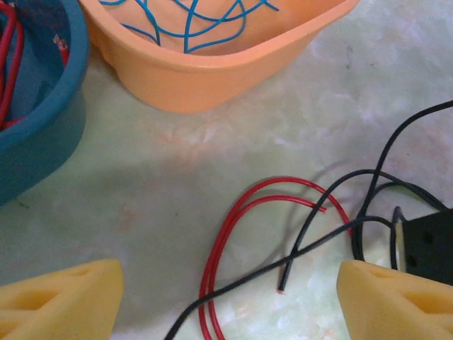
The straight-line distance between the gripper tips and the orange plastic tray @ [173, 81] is 0.081 meters.
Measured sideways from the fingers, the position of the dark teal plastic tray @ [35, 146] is 0.070 meters left.
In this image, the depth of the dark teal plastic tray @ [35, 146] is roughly 0.099 meters.
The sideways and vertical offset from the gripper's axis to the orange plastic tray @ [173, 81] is 0.026 meters left and 0.046 meters up.
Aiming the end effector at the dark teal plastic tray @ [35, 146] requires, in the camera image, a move up.
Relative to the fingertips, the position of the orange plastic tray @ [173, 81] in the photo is higher.
